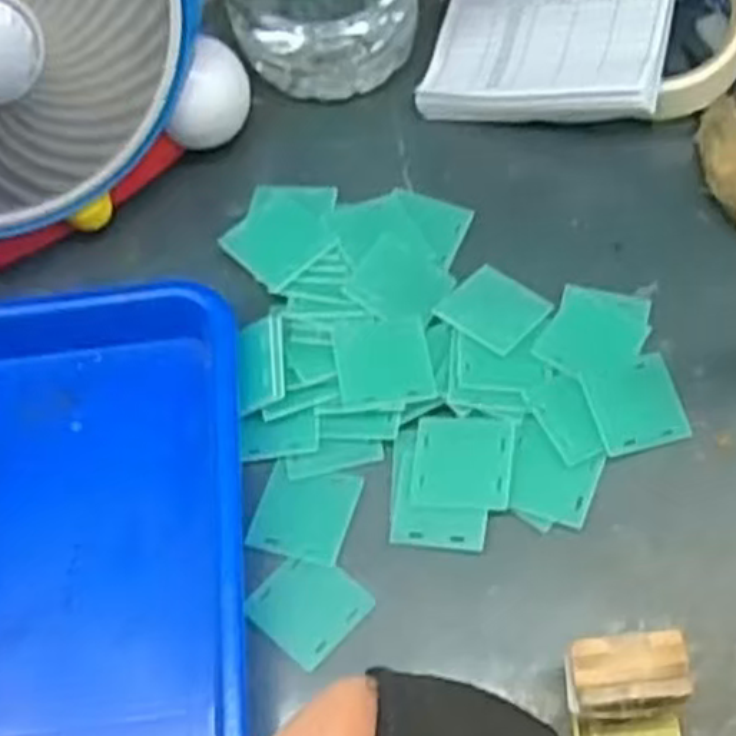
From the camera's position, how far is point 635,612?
439mm

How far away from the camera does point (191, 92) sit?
559mm

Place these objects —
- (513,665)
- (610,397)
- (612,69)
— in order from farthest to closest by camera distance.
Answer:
(612,69) > (610,397) > (513,665)

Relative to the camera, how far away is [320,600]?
46.5 centimetres

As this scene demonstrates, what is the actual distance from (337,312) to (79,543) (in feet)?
0.55

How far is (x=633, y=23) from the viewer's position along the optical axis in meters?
0.56

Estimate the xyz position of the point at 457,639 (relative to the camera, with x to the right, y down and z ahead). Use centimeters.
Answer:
(4.0, 12.4, 44.5)

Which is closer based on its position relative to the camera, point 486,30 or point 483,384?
point 483,384

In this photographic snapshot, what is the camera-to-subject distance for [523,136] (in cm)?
58.2

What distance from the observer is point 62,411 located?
532mm

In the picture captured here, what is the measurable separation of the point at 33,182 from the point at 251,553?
0.21 m

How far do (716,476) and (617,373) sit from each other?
7.1 centimetres

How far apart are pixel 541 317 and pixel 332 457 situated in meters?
0.13

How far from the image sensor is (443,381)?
495mm

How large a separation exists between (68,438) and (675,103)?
367 millimetres

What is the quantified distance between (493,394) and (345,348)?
0.08 m

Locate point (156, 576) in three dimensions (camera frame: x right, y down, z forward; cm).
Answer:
(-9.8, 9.8, 47.7)

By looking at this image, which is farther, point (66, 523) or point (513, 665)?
point (66, 523)

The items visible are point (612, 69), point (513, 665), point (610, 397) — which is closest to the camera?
point (513, 665)

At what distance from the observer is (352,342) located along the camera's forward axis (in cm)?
50.6

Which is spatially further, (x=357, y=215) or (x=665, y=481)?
(x=357, y=215)

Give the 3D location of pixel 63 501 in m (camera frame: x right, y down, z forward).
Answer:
(-0.146, 0.066, 0.505)

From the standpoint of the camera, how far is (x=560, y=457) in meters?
0.47
